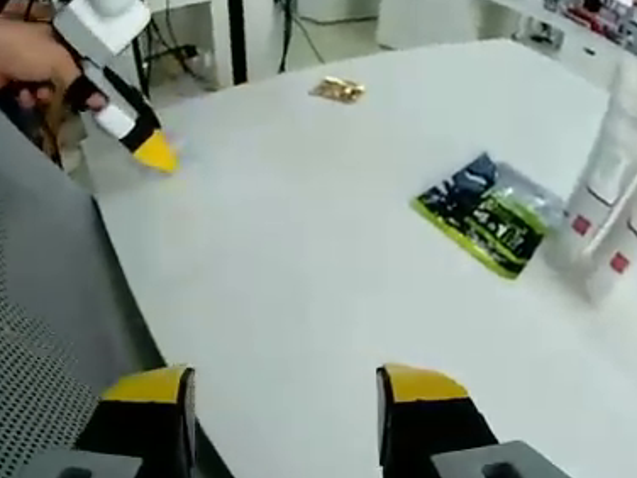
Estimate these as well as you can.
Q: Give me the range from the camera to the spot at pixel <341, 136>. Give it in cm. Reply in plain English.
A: Around 39 centimetres.
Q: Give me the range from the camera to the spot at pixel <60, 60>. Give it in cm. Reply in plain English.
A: Around 19 centimetres.
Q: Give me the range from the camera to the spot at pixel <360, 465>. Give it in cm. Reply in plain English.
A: Around 17 centimetres.
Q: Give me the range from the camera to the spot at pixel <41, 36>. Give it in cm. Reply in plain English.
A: Around 18 centimetres.
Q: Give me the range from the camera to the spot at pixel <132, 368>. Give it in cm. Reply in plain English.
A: Around 20 centimetres.
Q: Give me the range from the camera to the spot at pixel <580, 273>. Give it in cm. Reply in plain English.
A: Around 26 centimetres.
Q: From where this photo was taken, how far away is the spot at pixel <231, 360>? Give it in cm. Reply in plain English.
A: Approximately 21 centimetres.
